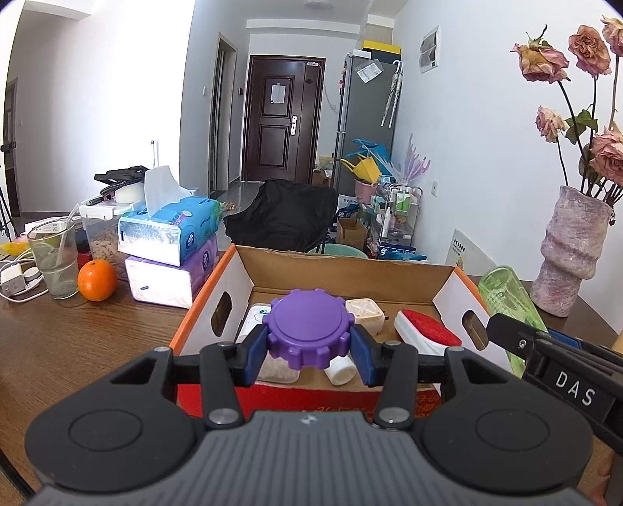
[request] Give the purple notched lid's coordinates in the camera frame, in metres, with axes x right, y down, z forward.
[reply] -0.001, 0.037, 0.141
